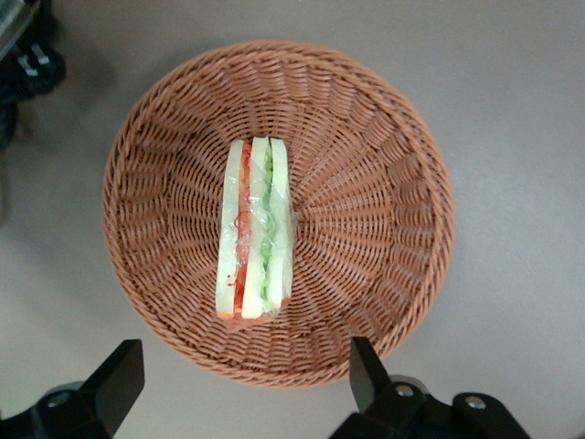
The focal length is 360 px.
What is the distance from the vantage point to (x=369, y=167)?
0.312 m

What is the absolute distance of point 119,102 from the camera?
339mm

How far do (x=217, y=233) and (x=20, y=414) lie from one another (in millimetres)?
241

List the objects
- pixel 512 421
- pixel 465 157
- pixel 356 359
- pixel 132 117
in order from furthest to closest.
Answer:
pixel 465 157, pixel 132 117, pixel 356 359, pixel 512 421

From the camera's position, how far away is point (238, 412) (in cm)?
40.5

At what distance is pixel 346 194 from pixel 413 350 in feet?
0.587

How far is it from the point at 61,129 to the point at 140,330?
0.226m

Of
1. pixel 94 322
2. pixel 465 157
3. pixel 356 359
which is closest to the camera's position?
pixel 356 359

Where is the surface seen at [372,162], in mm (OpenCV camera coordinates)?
(68, -54, 312)

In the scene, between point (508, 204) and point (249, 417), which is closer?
point (508, 204)

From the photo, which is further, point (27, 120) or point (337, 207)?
point (27, 120)

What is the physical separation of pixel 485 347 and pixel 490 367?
0.024 m

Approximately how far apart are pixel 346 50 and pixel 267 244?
18.5 cm

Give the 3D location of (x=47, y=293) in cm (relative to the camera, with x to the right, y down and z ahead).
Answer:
(-28.0, 7.8, 39.8)

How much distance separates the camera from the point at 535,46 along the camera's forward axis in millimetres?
288

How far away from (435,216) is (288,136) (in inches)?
5.53

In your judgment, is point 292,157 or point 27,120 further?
point 27,120

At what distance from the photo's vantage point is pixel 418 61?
0.987ft

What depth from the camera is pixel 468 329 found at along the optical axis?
1.149 feet

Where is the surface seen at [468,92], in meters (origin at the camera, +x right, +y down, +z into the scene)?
(0.149, -0.113, 0.302)

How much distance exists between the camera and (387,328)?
0.305 m

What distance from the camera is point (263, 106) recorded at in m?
0.309

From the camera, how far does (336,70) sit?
0.256 meters
